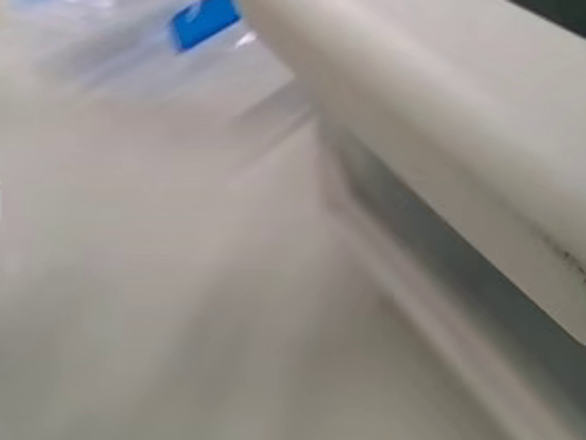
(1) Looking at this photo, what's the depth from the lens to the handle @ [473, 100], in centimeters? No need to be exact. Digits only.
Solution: 11
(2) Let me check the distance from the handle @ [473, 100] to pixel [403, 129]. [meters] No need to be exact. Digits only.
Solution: 0.02
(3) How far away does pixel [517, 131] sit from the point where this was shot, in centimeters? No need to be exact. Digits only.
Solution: 10
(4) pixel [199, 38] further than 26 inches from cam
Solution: no
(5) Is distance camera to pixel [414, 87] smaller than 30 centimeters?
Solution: yes
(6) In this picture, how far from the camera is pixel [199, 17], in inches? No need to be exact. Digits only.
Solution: 17
